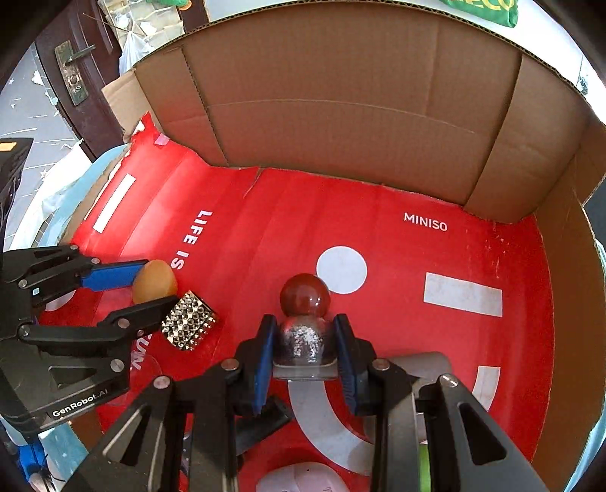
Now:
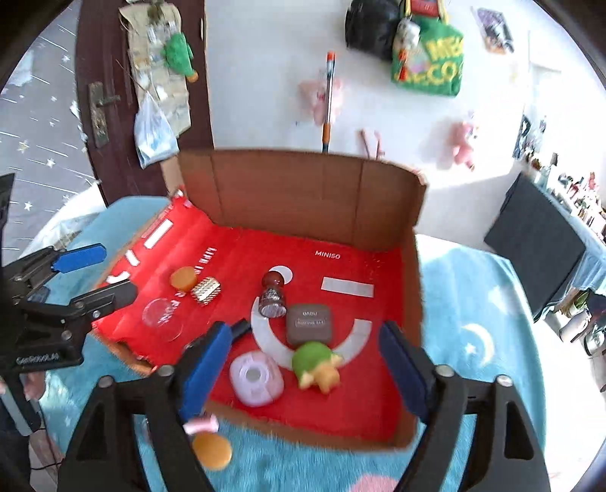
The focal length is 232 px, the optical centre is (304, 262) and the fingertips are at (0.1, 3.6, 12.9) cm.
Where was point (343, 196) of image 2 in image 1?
[470, 116]
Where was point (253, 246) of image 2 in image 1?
[282, 205]
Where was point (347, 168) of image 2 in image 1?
[488, 62]
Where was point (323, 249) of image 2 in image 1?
[417, 210]
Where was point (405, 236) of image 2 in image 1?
[554, 205]
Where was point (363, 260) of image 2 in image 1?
[483, 239]
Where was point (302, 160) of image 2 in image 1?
[387, 24]
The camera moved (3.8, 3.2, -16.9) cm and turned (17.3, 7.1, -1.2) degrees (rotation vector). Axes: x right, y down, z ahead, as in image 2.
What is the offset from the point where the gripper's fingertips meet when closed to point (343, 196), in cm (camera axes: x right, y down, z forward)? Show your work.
Match in image 1: (470, 116)
Lens distortion: too large to triangulate
Depth ≈ 29.1 cm
Right of the camera ≈ 5.2 cm
Down from the camera ≈ -8.6 cm
Offset = (right, down, depth) - fingertips = (5.2, -8.6, 29.1) - (0.1, 3.6, 12.9) = (5.1, -12.2, 16.2) cm
Would the fingertips close on that exact spot? no
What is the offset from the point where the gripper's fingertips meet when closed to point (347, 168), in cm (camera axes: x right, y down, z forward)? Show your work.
Match in image 1: (488, 62)
Lens distortion: too large to triangulate
Depth ≈ 26.0 cm
Right of the camera ≈ 5.3 cm
Down from the camera ≈ -11.3 cm
Offset = (right, down, depth) - fingertips = (5.3, -11.3, 26.0) - (0.1, 3.6, 12.9) = (5.2, -14.9, 13.1) cm
Would the fingertips close on that exact spot? no
